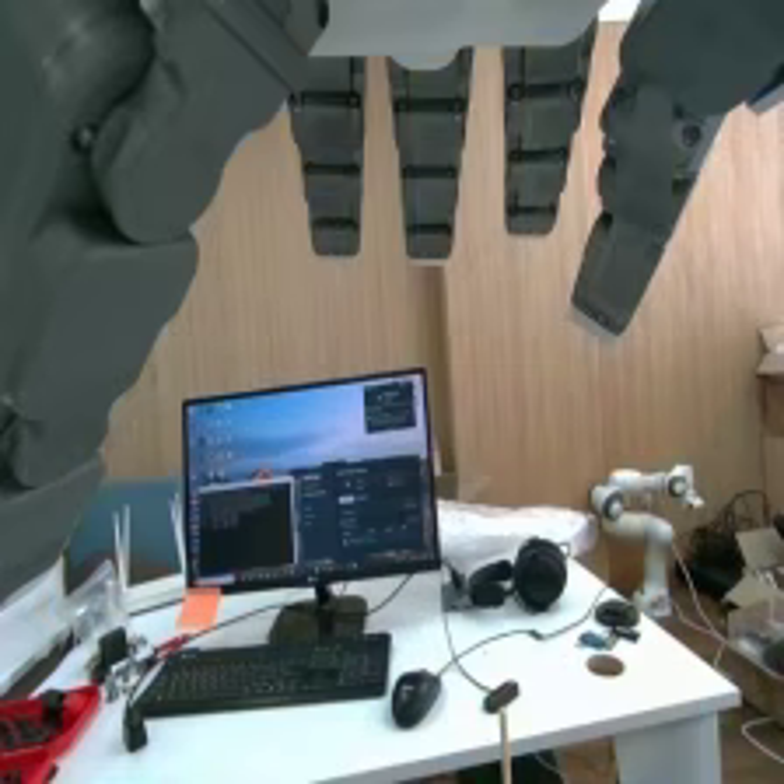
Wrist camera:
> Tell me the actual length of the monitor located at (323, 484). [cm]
About 52.7 centimeters
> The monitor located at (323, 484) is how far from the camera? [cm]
About 102.3 centimeters
